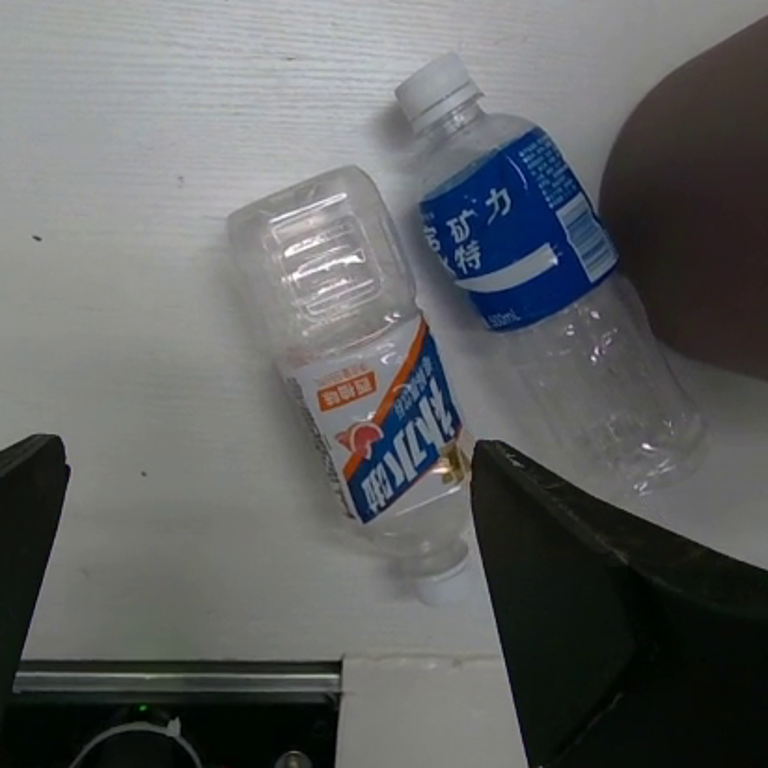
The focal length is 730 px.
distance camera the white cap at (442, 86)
The estimated depth of the white cap at (442, 86) from the camera is 0.297 meters.
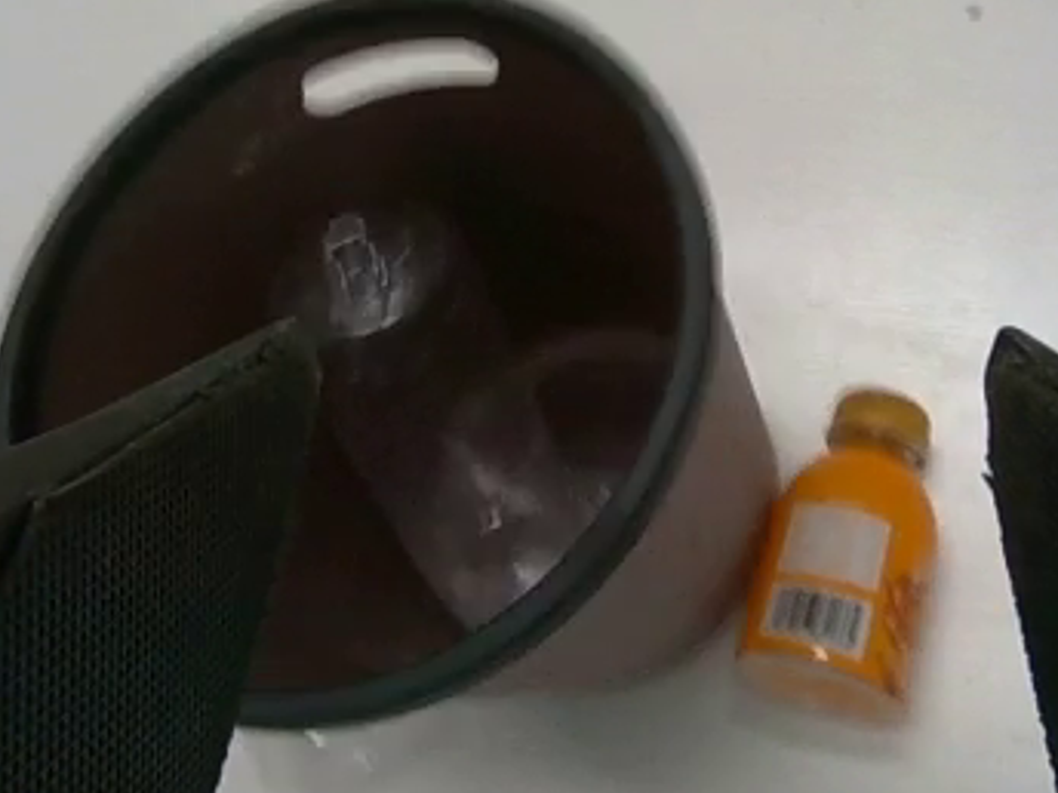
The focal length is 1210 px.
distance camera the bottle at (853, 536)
The estimated depth of the bottle at (853, 536) from the camera is 0.430 meters.
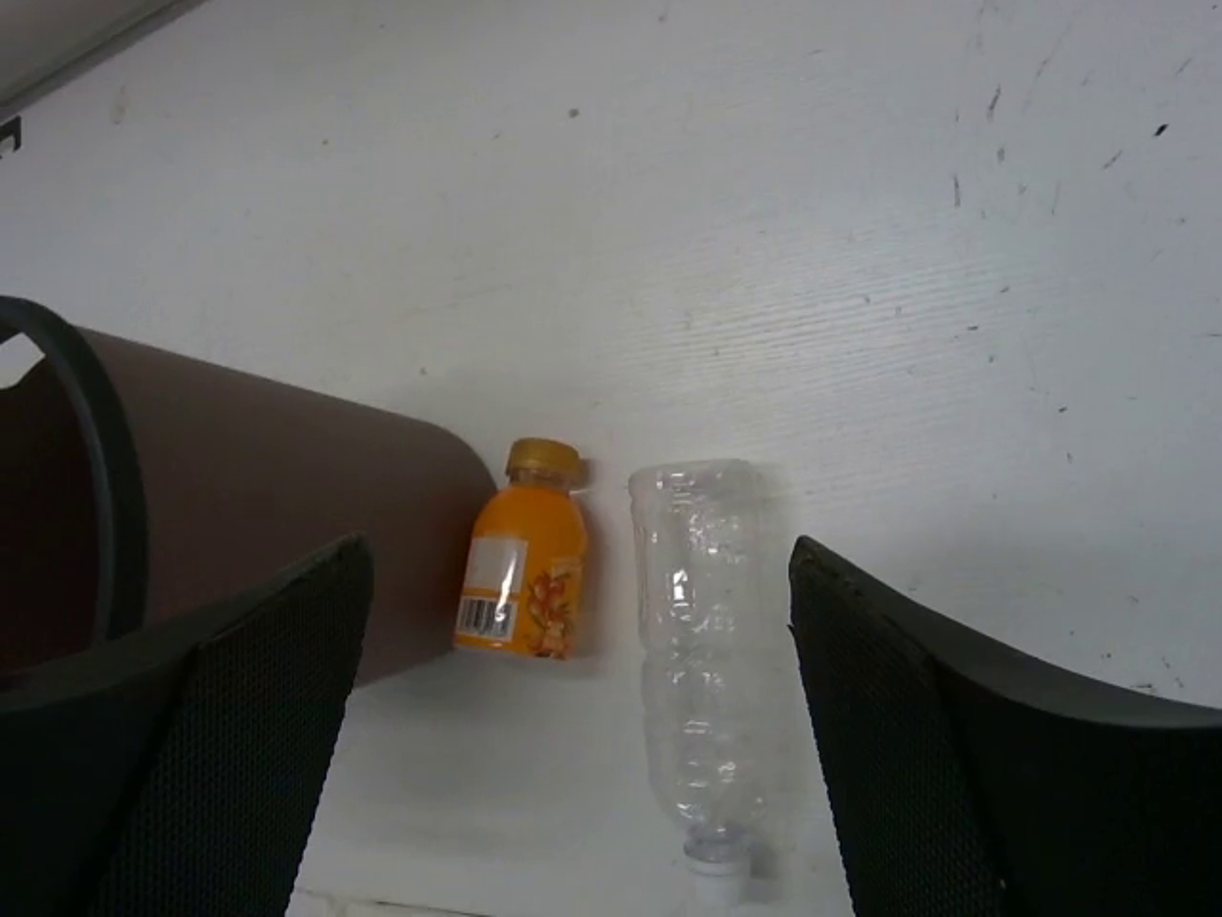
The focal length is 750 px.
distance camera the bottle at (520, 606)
The estimated depth of the bottle at (520, 606) from the camera is 0.373 meters.
